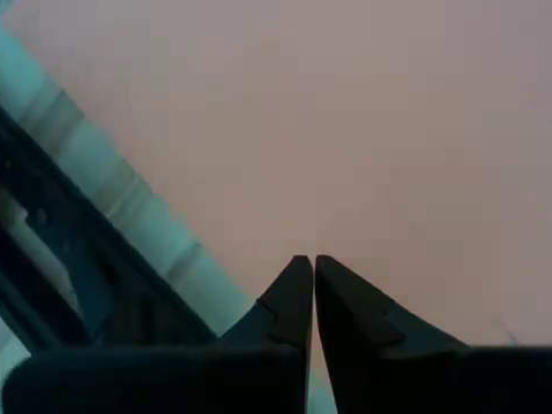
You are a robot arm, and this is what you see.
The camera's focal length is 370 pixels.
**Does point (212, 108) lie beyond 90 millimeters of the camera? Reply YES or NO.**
YES

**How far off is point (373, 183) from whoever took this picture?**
around 167 millimeters

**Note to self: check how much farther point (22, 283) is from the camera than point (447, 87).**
around 48 millimeters

